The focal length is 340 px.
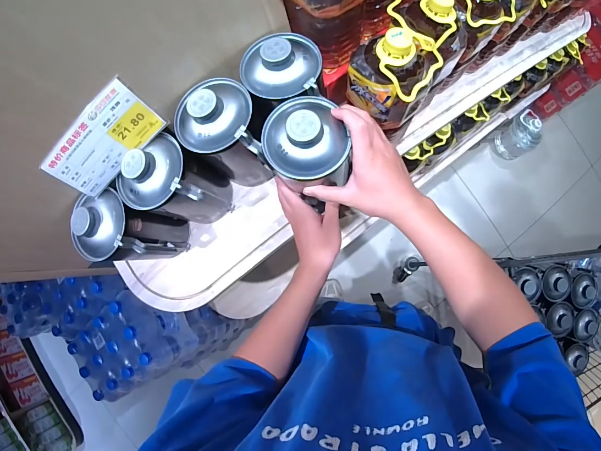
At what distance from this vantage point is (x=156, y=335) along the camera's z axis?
73.5 centimetres

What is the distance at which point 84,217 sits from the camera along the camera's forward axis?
0.38 m

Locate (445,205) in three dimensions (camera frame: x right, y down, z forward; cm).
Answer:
(68.3, -10.9, 149.8)

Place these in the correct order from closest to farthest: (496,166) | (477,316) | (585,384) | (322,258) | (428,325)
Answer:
(477,316) < (322,258) < (428,325) < (585,384) < (496,166)

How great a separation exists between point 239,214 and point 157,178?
0.730ft

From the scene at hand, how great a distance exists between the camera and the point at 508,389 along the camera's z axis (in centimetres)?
27.0

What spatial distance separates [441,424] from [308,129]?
1.064 feet

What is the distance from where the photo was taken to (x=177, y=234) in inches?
24.53

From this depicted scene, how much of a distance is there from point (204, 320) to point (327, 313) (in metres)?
0.51

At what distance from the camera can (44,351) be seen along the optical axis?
1573mm

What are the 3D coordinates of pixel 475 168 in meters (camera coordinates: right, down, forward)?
(0.824, -0.294, 1.448)

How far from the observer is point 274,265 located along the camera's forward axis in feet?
3.25

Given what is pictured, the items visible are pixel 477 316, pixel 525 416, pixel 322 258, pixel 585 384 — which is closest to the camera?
pixel 525 416

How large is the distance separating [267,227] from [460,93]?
47.2 cm

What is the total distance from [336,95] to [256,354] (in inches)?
16.65

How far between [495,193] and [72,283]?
5.536ft

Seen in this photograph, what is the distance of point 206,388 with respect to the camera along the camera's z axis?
0.36 m

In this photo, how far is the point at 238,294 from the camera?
1025 mm

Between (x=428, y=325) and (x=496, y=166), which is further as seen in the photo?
(x=496, y=166)

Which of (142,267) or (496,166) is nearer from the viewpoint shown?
(142,267)

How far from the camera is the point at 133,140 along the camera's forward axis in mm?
383

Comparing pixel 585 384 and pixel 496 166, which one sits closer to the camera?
pixel 585 384

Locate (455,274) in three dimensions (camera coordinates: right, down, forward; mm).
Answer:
(178, 53, 357)
